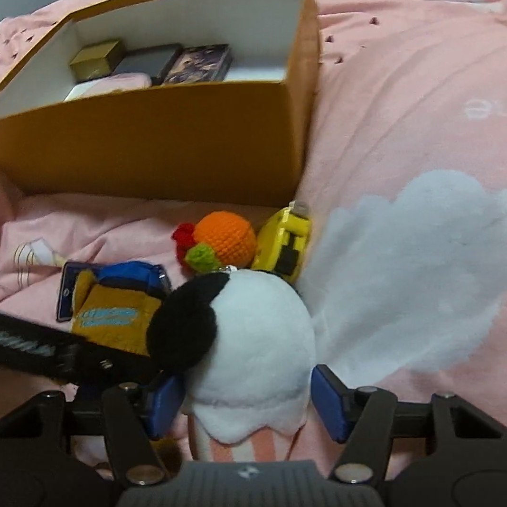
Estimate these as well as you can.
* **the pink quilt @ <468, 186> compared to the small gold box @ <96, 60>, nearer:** pink quilt
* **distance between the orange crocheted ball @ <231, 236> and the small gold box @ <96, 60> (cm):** 30.7
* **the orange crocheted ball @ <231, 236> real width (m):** 0.042
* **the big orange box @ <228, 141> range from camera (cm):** 20.8
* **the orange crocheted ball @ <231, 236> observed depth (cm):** 22.5
